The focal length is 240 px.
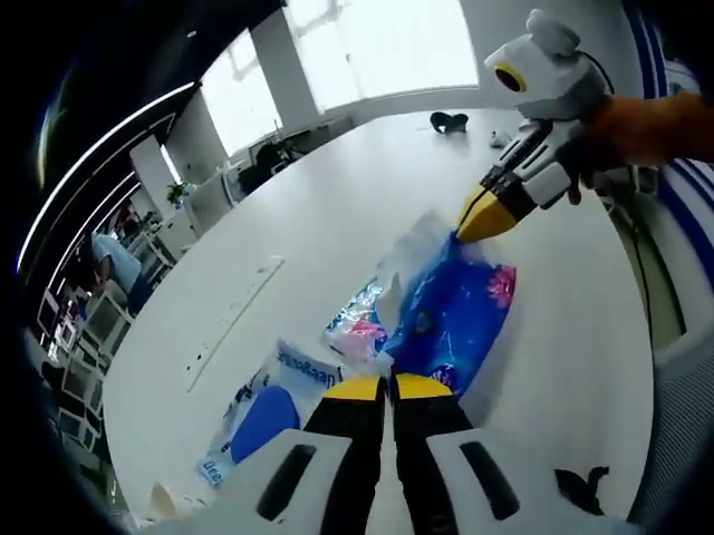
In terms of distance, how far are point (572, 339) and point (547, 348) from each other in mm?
34

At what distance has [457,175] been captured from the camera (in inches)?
18.45

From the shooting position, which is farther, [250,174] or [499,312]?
[250,174]

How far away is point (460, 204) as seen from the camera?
385mm

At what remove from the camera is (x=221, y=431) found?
190 mm

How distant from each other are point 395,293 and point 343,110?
2536 millimetres

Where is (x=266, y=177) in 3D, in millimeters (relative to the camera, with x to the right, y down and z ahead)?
(-1175, -1002, 2093)

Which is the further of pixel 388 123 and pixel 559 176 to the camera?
pixel 388 123

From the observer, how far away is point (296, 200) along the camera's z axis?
23.94 inches

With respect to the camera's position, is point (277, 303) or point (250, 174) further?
point (250, 174)

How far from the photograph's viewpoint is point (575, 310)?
0.193 metres

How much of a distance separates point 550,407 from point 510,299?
4.45 inches

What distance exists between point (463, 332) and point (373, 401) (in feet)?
0.287

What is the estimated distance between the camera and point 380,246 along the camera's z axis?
35.4 cm

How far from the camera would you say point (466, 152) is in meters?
0.567

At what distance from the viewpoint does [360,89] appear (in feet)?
5.892

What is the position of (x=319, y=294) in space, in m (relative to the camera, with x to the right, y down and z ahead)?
(-0.082, 0.028, 0.317)

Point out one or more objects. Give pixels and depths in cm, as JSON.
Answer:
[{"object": "blue tissue pack", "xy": [452, 318], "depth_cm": 15.2}, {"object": "thin white strip", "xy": [229, 317], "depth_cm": 33.5}, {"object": "white table", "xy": [335, 190], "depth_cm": 57.4}, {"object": "blue round sponge", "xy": [266, 419], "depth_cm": 19.0}]
